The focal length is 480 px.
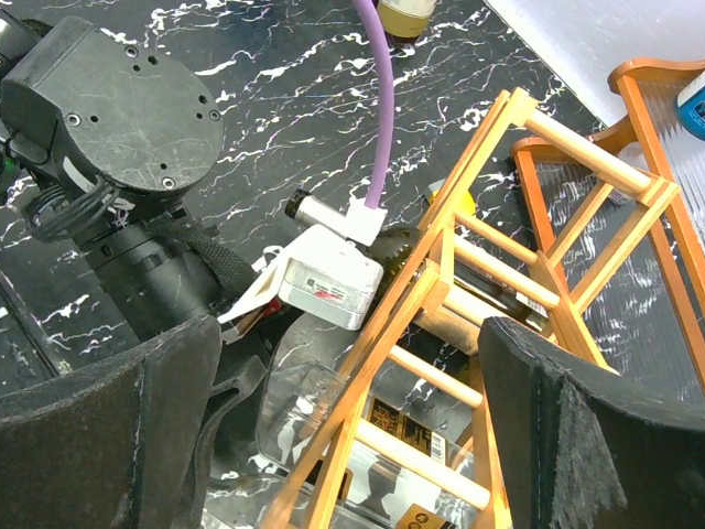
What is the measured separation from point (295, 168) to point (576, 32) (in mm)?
448

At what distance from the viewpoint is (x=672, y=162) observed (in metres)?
0.451

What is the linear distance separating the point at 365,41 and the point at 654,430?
64.5cm

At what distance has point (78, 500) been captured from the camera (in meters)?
0.077

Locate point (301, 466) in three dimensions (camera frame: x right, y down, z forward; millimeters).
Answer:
(-32, 129, 304)

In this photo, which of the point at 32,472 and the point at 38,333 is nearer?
the point at 32,472

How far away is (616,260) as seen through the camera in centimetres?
33.0

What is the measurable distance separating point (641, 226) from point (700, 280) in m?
0.127

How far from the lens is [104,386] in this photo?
0.285 feet

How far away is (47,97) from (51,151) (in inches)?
1.31

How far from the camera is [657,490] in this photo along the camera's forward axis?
0.190ft

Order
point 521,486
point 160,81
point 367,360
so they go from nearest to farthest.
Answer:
1. point 521,486
2. point 160,81
3. point 367,360

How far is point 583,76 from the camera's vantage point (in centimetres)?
66.8

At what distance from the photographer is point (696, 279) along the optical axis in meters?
0.394

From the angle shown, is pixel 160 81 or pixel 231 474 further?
pixel 231 474

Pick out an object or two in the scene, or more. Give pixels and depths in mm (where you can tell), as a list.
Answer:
- labelled clear bottle [310, 359]
- rack [523, 220]: 571 mm

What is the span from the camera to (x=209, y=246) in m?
0.263

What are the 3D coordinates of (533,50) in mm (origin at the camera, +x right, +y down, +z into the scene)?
(266, -314, 688)
